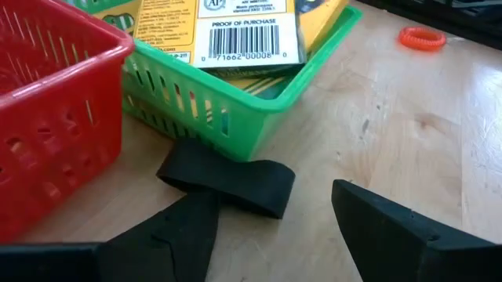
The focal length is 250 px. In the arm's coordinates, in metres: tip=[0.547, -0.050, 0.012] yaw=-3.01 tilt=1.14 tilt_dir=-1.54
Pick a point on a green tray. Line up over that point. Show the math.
Green tray: at (244, 106)
Where the gripper would land: (276, 187)
Offset right in the image ≈ -0.022 m
Offset up in the image ≈ -0.004 m
Image right, in the arm's axes = (cos(yaw), sin(yaw)) = (cos(-3.01), sin(-3.01)) = (-0.991, -0.131)
Image up, in the arm's axes = (-sin(yaw), cos(yaw)) = (0.131, -0.991)
Move = offset right * image right + offset up * image up = -0.022 * (-0.991, -0.131) + (-0.004) * (0.131, -0.991) = (0.021, 0.007) m
Target = tip + move = (0.547, -0.050) + (0.021, 0.007) = (0.568, -0.043) m
Distance to move = sqrt(0.021^2 + 0.007^2) = 0.022 m
Already lined up (within 0.02 m)? 0.022 >= 0.02, so no
